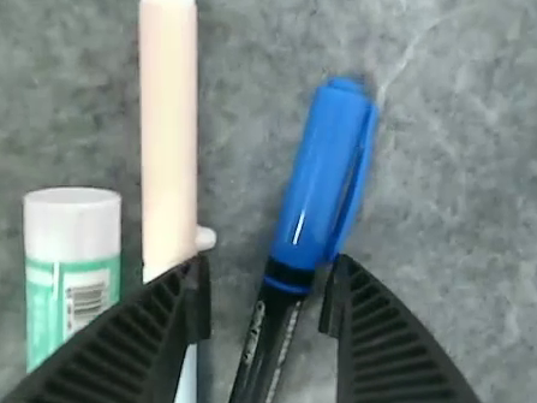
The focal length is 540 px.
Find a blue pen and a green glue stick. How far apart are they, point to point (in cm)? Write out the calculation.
Blue pen: at (321, 179), depth ≈ 11.9 cm
Green glue stick: at (71, 259), depth ≈ 11.2 cm
Offset in the image plane ≈ 5.5 cm
Depth offset = 11.9 - 11.2 = 0.7 cm
Distance = √(offset in the image plane² + depth offset²) = √(5.5² + 0.7²) = 5.5 cm
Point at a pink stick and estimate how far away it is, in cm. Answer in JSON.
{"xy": [168, 77], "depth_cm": 11.5}
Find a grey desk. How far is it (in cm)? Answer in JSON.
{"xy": [478, 41], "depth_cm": 12.3}
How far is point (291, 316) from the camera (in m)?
0.124
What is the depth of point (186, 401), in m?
0.128
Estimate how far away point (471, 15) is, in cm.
12.2
